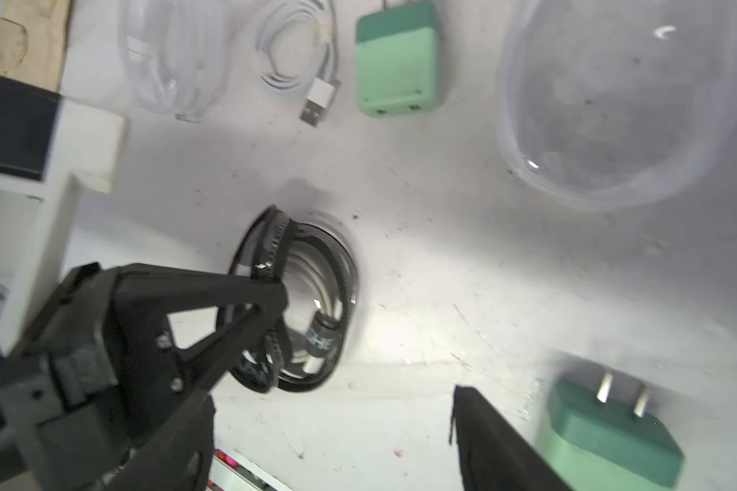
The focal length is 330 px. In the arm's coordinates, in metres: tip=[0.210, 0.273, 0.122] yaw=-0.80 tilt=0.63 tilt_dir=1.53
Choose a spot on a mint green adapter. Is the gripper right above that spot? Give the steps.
Mint green adapter: at (611, 441)
Where the gripper would land: (416, 307)
Offset right in the picture ≈ 0.085 m
Offset up in the picture ≈ -0.035 m
Picture right, in the arm's axes = (cos(yaw), sin(yaw)) = (cos(-0.80), sin(-0.80)) = (0.697, -0.717)
Picture up, in the arm's axes = (-sin(yaw), cos(yaw)) = (0.717, 0.697)
Move = offset right × picture right + offset up × picture up = 0.085 × (0.697, -0.717) + (-0.035) × (0.717, 0.697) = (0.034, -0.085) m
Target = tip + move = (0.210, 0.273) + (0.034, -0.085) = (0.244, 0.188) m
Distance to move = √(0.034² + (-0.085)²) = 0.092 m
Lined up (within 0.02 m)? 0.092 ≥ 0.02, so no
